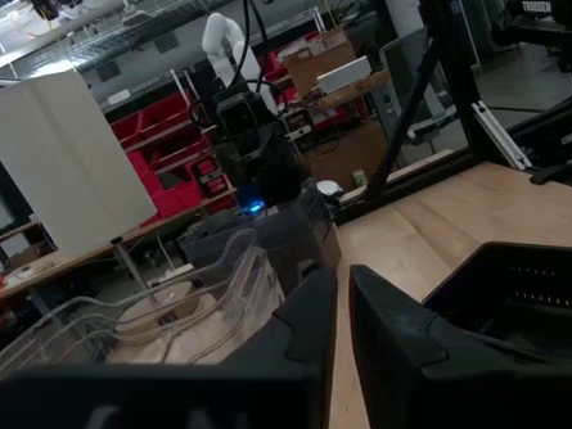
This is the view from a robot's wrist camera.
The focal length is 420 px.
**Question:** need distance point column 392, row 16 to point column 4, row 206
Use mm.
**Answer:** Approximately 4980 millimeters.

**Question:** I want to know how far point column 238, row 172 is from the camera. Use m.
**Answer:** Approximately 0.58 meters.

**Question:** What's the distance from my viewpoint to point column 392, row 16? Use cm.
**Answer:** Approximately 475 centimeters.

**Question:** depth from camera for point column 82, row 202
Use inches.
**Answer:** Approximately 25 inches.

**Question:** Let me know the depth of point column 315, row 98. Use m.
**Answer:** Approximately 2.34 meters.

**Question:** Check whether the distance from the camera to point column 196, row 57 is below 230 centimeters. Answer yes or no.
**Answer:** No.

